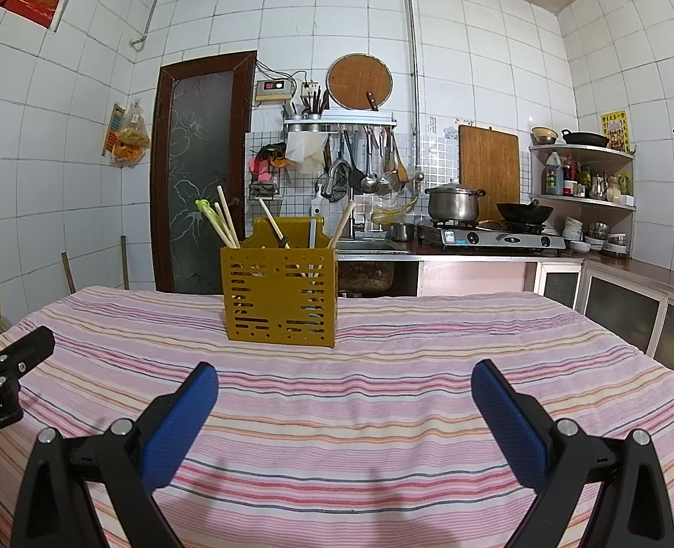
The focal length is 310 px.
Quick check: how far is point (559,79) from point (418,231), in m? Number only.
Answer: 1.744
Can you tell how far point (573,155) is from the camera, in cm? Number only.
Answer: 143.1
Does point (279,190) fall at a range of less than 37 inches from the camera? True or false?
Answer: False
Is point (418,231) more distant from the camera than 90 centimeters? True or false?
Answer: True
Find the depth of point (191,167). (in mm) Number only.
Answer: 1600
